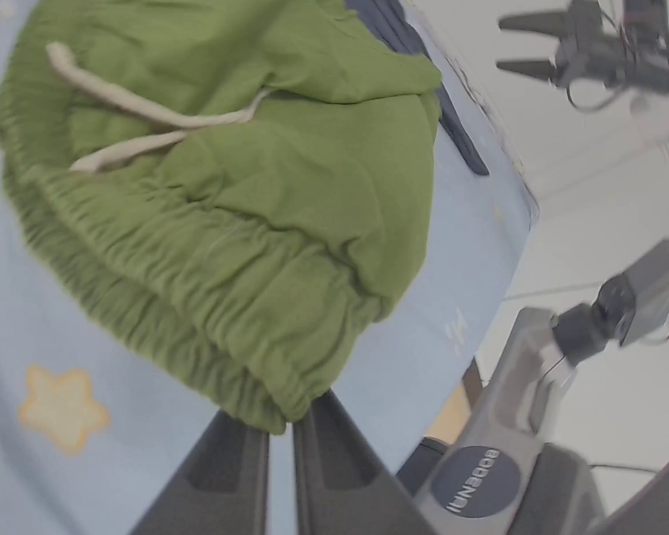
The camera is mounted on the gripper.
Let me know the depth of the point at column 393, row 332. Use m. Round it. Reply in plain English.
The z-distance from the camera to the point at column 393, row 332 is 0.23 m.
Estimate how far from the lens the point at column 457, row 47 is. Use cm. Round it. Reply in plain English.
The depth of the point at column 457, row 47 is 74 cm.
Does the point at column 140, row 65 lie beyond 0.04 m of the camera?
yes
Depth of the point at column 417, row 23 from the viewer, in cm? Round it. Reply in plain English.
The point at column 417, row 23 lies at roughly 71 cm from the camera.
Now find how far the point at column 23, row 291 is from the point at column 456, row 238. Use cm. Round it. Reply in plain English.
Measured point to point, the point at column 456, row 238 and the point at column 23, row 291 are 39 cm apart.
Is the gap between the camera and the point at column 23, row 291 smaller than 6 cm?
no
